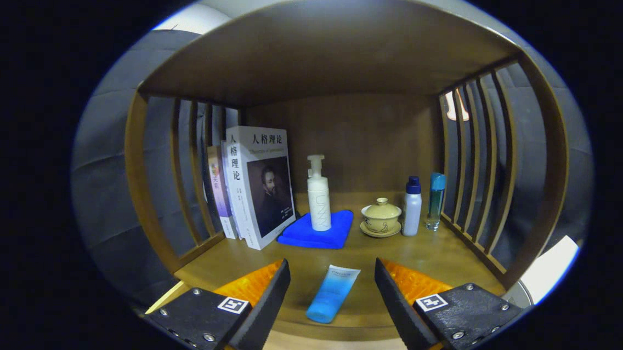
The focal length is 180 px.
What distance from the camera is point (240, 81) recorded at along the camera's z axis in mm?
267

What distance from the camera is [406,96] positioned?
368 millimetres

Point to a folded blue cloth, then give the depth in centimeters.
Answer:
(313, 235), 33.1 centimeters

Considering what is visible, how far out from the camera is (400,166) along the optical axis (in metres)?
0.403

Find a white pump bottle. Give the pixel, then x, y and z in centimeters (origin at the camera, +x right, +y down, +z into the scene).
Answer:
[318,196], at (1.4, 4.9, 35.7)

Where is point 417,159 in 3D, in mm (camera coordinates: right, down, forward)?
(259, -48, 388)

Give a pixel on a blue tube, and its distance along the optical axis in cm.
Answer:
(332, 294), 16.7 cm

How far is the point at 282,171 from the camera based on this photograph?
0.414 m

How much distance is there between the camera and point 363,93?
1.286ft

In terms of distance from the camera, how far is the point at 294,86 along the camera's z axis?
0.337 meters

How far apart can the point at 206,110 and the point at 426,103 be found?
1.731 feet

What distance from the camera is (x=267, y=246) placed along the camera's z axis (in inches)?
13.10

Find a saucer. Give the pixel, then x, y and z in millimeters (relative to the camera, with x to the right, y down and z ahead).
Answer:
(381, 235), at (136, 135, 315)

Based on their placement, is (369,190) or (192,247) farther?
(369,190)

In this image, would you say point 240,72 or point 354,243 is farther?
point 354,243

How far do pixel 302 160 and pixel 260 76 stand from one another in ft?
0.855

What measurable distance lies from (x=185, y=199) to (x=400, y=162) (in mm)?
483

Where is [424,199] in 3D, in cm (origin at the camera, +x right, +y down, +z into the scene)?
(28.5, 6.7, 38.8)

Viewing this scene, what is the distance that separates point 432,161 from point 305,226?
14.16 inches

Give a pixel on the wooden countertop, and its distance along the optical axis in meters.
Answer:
(440, 255), 0.223 meters

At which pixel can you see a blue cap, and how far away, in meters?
[413,189], 0.300 meters

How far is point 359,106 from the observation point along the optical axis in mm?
404

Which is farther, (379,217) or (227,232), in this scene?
(227,232)
